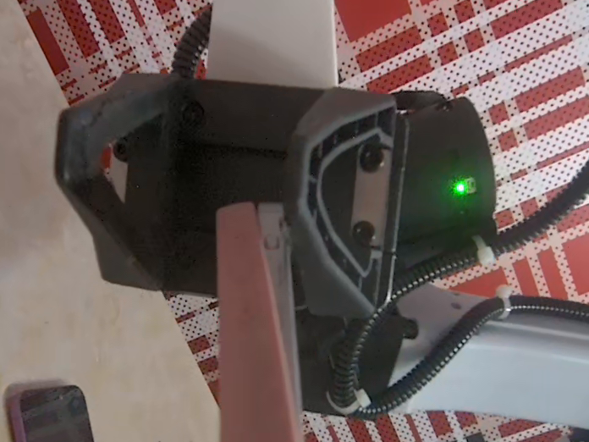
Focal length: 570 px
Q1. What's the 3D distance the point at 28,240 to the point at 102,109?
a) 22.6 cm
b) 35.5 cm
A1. b

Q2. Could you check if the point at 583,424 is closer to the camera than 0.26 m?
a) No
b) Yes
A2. a

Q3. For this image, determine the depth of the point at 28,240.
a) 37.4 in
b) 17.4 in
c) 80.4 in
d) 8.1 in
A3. b

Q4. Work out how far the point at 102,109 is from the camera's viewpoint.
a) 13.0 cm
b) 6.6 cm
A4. a

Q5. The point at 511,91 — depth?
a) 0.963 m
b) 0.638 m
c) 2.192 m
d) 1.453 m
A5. b

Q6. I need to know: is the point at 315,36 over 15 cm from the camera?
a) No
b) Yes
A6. b

